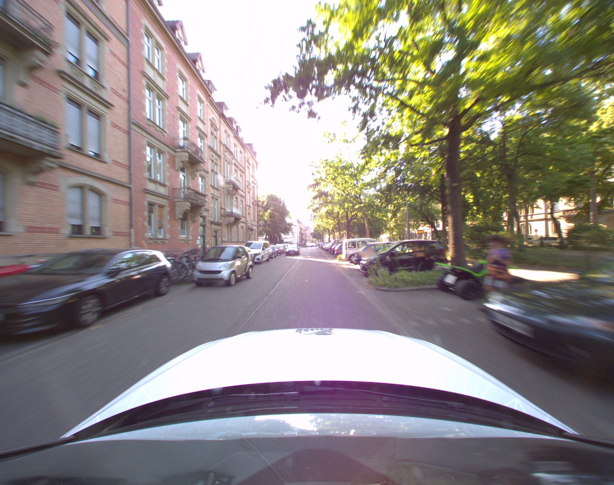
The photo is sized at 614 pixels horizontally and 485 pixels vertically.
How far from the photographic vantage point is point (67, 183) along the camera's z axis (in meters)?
9.41

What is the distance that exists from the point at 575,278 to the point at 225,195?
27.0 meters

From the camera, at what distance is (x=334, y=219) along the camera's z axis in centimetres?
4288

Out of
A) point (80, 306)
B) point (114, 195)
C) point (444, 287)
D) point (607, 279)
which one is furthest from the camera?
point (114, 195)

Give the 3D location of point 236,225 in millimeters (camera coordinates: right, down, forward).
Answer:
(-9894, -2081, 30472)

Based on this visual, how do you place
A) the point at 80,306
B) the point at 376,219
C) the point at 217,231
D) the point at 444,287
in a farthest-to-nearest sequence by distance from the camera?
the point at 376,219 > the point at 217,231 > the point at 444,287 > the point at 80,306

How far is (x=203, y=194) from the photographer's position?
62.5 ft

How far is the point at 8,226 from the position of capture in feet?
25.1

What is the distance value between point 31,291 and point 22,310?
38cm

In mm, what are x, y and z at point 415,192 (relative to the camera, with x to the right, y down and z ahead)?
(7971, -3675, 17607)

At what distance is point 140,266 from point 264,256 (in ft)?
44.5

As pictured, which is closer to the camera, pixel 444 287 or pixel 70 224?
pixel 444 287

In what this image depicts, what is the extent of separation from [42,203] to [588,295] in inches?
569

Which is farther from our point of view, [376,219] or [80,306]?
[376,219]

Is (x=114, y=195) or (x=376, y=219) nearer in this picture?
(x=114, y=195)

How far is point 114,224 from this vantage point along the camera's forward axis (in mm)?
11631

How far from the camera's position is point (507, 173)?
13.6 metres

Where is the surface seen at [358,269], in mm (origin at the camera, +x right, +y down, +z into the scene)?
(2575, 1562, 12666)

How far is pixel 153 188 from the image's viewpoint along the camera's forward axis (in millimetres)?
14701

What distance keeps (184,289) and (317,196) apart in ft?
75.4

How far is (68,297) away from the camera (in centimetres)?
418

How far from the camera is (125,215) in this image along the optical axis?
40.5 ft

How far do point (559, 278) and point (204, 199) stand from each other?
22918 mm
